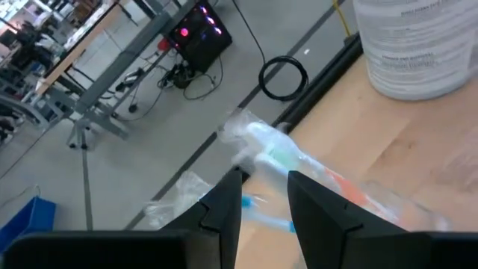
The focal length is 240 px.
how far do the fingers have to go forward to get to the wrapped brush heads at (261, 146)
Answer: 2.0 centimeters
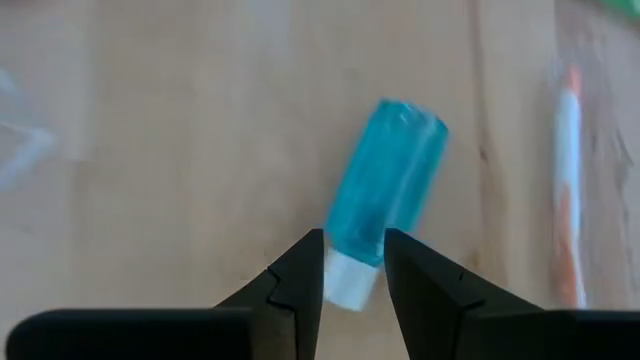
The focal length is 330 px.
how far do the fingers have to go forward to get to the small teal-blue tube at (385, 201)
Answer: 3.0 centimeters
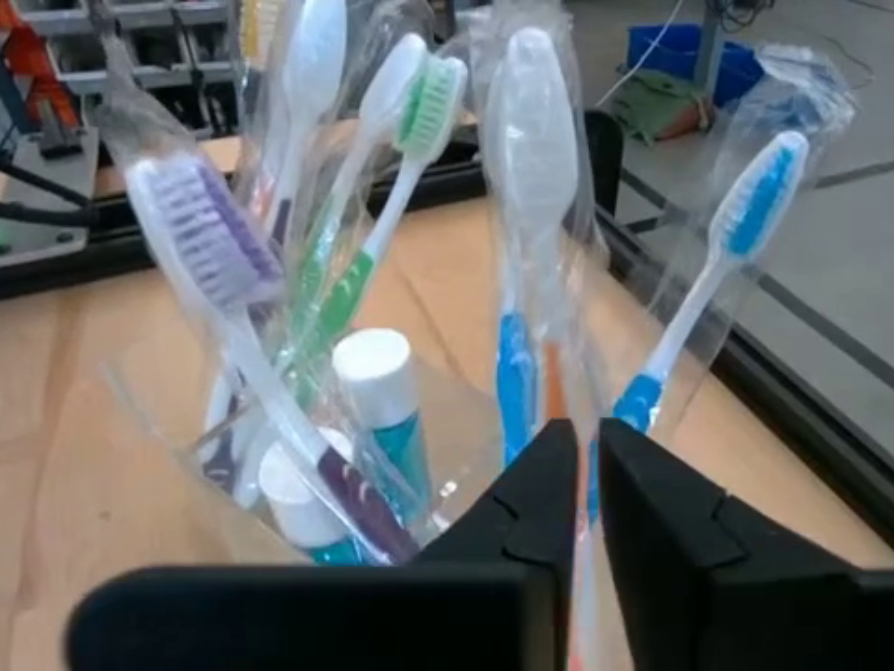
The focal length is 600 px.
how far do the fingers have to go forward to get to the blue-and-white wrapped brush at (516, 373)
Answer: 5.2 centimeters
